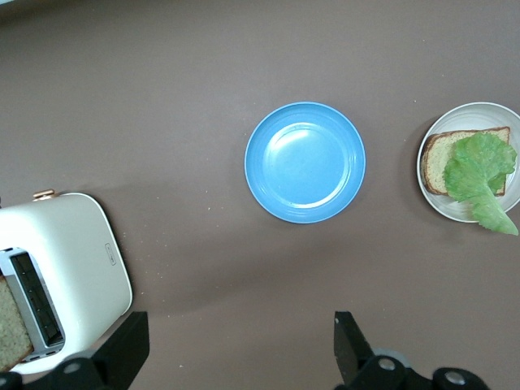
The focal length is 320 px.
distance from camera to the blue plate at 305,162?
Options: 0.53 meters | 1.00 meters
0.53 meters
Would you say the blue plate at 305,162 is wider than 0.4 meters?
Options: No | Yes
No
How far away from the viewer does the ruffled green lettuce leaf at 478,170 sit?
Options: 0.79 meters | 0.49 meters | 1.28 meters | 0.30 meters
0.49 meters
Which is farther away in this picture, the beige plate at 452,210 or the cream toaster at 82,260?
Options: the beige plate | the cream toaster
the beige plate
